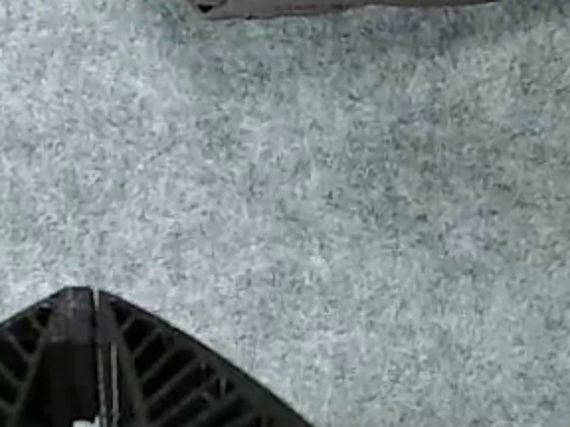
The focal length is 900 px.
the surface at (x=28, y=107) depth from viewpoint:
8.2 inches.
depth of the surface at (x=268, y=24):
8.3 inches.
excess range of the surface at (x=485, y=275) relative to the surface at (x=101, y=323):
3.8 inches.
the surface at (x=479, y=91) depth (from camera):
8.5 inches.
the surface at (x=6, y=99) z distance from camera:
8.2 inches.
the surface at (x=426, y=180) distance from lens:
8.5 inches.
